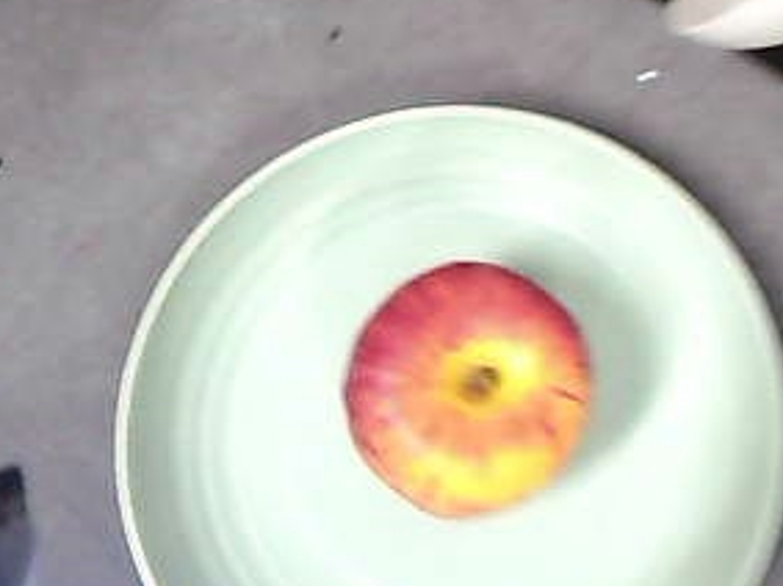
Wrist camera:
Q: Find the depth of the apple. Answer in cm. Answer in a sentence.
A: That's 33.1 centimeters.
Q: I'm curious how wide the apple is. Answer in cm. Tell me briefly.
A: Close to 6.6 centimeters.
